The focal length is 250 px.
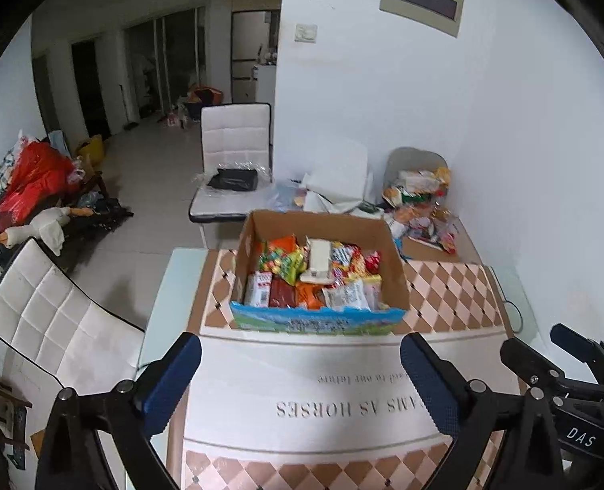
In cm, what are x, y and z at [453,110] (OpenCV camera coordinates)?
(72.7, -66.6, 89.1)

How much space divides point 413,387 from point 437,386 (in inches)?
17.16

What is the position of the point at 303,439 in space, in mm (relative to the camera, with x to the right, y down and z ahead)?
(4, 333, 326)

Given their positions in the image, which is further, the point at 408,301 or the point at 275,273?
the point at 275,273

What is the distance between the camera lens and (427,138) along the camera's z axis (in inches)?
40.52

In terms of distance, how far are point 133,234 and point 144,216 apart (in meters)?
0.198

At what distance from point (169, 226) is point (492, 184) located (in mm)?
1939

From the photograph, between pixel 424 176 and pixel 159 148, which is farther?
pixel 159 148

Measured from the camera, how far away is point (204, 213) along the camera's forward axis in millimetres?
1092

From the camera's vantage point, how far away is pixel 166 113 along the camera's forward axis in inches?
124.88

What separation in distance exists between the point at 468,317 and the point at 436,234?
25.90 inches

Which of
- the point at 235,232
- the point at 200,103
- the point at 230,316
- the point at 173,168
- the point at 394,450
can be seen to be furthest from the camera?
the point at 200,103

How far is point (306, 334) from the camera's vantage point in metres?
0.467

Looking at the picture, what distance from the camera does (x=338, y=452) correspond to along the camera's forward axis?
31.1 cm

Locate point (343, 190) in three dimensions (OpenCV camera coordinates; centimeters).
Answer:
(19.1, -25.1, 110.8)

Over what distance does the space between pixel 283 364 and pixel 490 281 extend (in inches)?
26.07

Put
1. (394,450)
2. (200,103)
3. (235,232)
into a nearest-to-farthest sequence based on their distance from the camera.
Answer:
(394,450), (235,232), (200,103)

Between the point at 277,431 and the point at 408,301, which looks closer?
the point at 277,431

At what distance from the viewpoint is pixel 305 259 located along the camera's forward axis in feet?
1.779

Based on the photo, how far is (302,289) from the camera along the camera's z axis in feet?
1.629

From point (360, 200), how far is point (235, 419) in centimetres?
101.4

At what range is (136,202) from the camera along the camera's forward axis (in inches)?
68.99

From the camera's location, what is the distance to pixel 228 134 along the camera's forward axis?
3.927 ft
